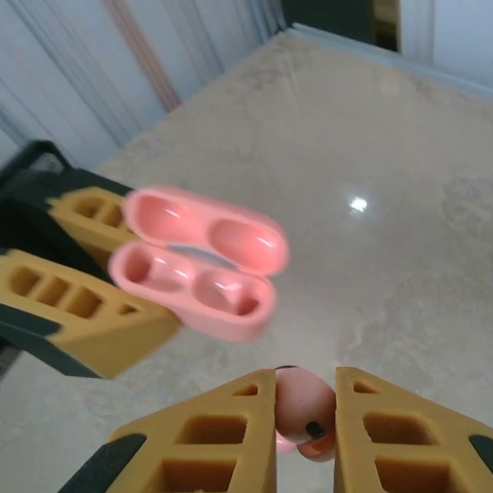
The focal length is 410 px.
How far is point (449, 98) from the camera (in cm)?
53.8
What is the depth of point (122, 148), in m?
0.640
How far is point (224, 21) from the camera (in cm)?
72.0
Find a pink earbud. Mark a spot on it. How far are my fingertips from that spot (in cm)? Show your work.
Where the fingertips would meet: at (307, 389), depth ≈ 9.4 cm
Pink earbud: at (305, 401), depth ≈ 8.4 cm
Ahead = object depth − fingertip depth = 8.4 − 9.4 = -1.0 cm
Right of the fingertips ≈ -0.1 cm
Down from the fingertips ≈ -0.1 cm
Total distance = √(ahead² + right² + down²) = √((-1.0)² + (-0.1)² + (-0.1)²) = 1.0 cm
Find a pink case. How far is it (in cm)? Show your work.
Location: (221, 302)
Edges: (130, 242), (273, 285)
Size in the image = √((273 − 130)² + (285 − 242)²) = 149 px
True size ≈ 5.5 cm
Distance = focal length × true size ÷ size in the image = 410 × 5.5 ÷ 149 = 15.1 cm
